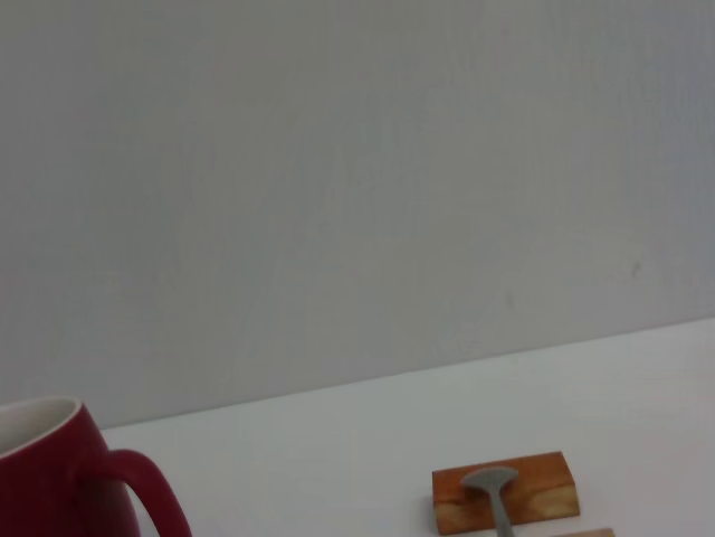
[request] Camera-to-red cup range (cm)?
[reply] 26.3 cm
